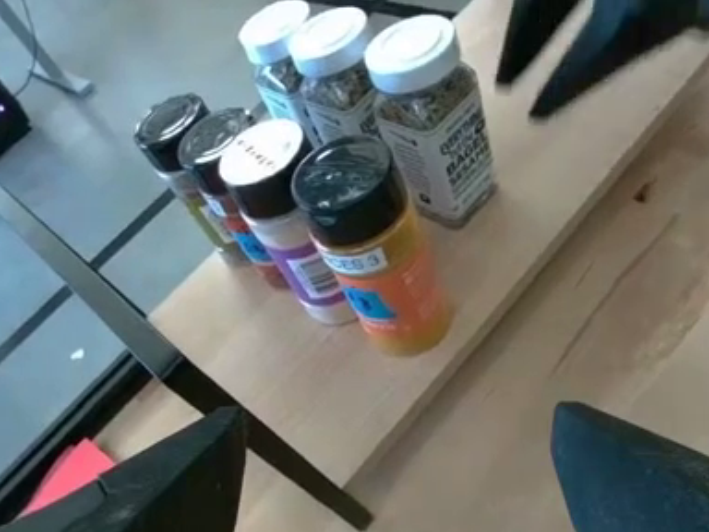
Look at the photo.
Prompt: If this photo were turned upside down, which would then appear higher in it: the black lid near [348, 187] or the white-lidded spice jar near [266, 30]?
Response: The black lid.

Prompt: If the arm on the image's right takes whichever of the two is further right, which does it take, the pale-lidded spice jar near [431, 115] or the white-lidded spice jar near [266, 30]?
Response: The pale-lidded spice jar.

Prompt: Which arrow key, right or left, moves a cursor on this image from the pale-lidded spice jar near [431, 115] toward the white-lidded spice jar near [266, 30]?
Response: Left.

